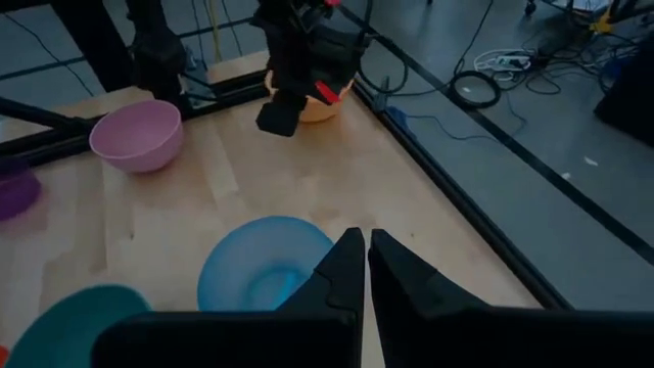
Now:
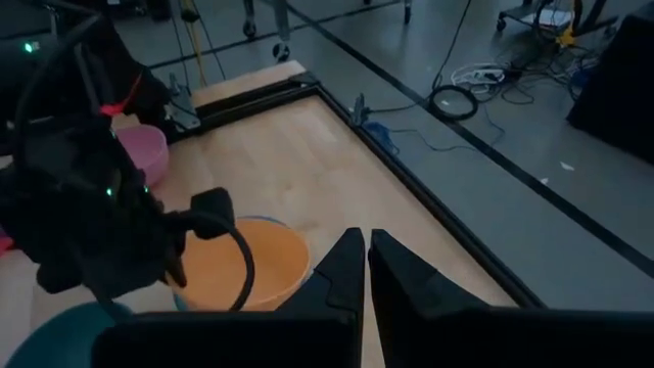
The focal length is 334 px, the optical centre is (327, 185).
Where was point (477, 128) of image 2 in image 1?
[498, 117]
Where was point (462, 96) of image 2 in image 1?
[484, 83]
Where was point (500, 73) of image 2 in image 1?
[526, 60]
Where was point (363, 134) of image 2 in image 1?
[387, 120]
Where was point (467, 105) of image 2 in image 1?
[489, 93]
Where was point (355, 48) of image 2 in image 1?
[374, 28]
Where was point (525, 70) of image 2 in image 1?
[553, 57]
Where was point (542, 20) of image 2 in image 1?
[576, 5]
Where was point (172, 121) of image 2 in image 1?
[187, 96]
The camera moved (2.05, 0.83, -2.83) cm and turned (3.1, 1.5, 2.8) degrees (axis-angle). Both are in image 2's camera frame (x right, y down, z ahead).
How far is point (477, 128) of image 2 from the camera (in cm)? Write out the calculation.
In image 1: (498, 117)
Lens distortion: small
With the camera's turn undone = (498, 117) rotated by (-3.1, -1.5, -2.8) degrees = (482, 129)
Shift in x = 482 - 477 = 5 px, too small to triangulate
Estimated depth ≈ 188.9 cm
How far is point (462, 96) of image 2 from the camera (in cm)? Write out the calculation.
In image 1: (484, 83)
Lens distortion: small
With the camera's turn undone = (484, 83) rotated by (-3.1, -1.5, -2.8) degrees = (467, 96)
Shift in x = 467 - 462 = 5 px, too small to triangulate
Estimated depth ≈ 209.5 cm
